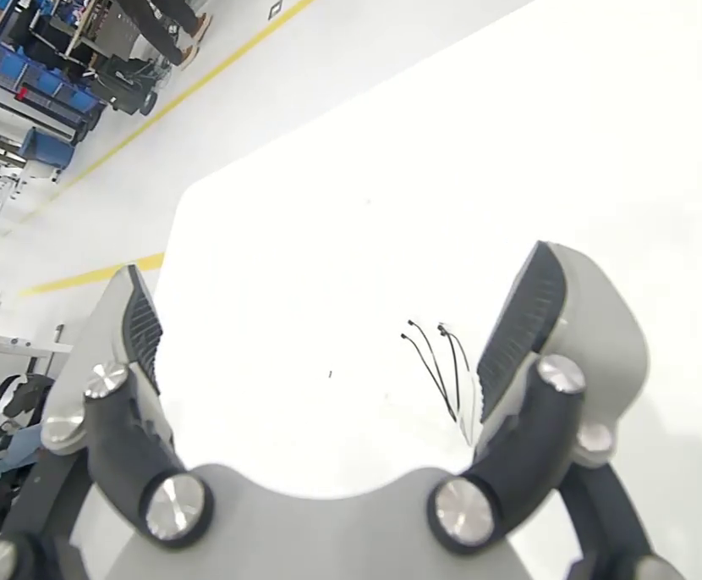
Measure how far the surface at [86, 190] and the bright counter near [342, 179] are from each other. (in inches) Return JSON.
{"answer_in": 178.2}
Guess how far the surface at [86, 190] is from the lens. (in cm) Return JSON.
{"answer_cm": 381.9}
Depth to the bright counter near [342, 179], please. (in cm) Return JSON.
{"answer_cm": 48.6}
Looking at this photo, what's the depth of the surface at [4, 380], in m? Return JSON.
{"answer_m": 2.675}
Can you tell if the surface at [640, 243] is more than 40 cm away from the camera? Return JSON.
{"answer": false}
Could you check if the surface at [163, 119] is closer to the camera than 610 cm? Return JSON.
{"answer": true}
